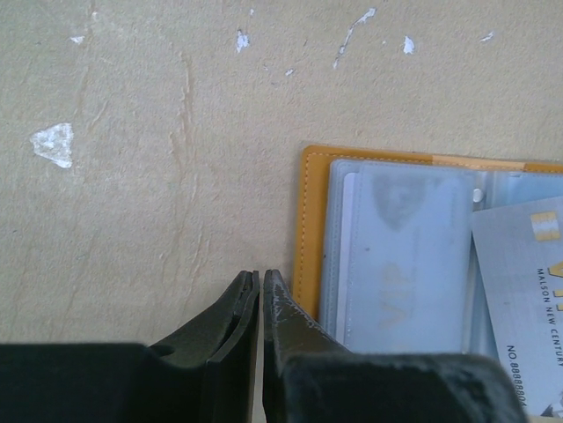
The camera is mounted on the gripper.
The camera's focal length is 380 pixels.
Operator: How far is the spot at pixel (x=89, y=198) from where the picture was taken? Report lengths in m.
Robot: 0.151 metres
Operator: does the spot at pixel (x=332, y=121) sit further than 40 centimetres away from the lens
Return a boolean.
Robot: false
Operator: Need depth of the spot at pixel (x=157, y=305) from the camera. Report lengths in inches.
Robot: 6.1 inches
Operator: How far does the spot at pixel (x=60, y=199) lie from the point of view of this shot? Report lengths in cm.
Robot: 14.9 centimetres
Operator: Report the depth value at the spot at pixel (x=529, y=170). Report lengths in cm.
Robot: 16.4 centimetres
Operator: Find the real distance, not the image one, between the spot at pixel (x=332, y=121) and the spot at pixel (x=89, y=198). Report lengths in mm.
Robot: 104 millimetres
